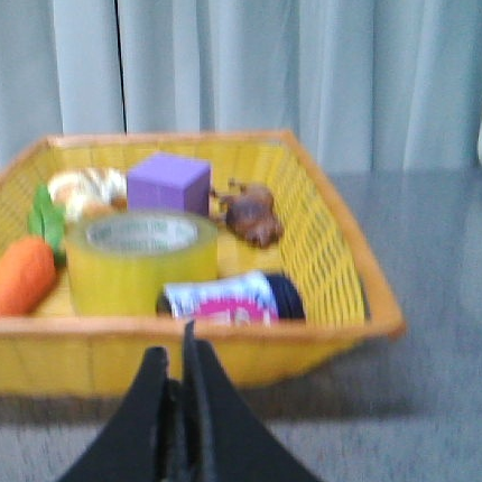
Determine which of the toy carrot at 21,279 and the purple foam block at 166,182 is farther from the gripper's fingertips and name it.
(A) the purple foam block
(B) the toy carrot
Answer: A
Right or left — which way should the gripper go to line up with the tape?
(A) left
(B) right
Answer: A
Can you tell me whether moving the gripper 10 centimeters forward would leave its fingertips short of the tape?
(A) No
(B) Yes
Answer: B
